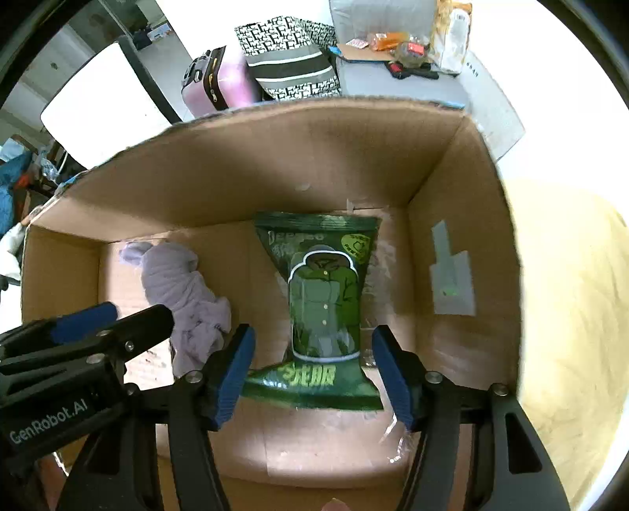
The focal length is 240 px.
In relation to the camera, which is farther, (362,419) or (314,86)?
(314,86)

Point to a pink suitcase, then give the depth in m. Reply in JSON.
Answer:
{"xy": [216, 79], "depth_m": 0.524}

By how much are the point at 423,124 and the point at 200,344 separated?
0.162 meters

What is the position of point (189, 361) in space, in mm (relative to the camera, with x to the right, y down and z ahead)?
(-77, 60, 128)

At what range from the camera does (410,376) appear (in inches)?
2.94

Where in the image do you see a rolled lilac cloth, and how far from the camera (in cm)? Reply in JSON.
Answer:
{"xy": [181, 291], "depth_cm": 13.9}

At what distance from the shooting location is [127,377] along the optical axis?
15.7 centimetres

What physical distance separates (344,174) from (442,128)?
2.03 inches

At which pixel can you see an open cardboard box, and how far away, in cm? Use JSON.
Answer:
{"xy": [354, 157], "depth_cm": 9.6}

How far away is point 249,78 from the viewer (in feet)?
1.816

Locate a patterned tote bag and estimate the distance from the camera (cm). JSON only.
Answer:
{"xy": [291, 59], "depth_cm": 47.0}

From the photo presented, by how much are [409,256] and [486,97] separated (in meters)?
0.688

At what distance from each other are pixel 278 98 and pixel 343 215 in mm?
647

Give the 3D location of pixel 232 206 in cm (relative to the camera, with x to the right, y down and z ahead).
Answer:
(-4.8, -3.4, 13.7)

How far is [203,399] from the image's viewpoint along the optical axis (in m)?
0.064

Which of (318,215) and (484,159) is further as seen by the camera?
(318,215)

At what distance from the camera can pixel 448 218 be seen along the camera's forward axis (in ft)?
0.332

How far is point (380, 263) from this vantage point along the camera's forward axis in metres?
0.148

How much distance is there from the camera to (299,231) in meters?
0.133

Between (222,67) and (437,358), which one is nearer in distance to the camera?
(437,358)

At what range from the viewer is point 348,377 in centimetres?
10.3

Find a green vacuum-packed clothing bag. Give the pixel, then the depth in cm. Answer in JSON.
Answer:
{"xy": [326, 298], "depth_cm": 11.0}
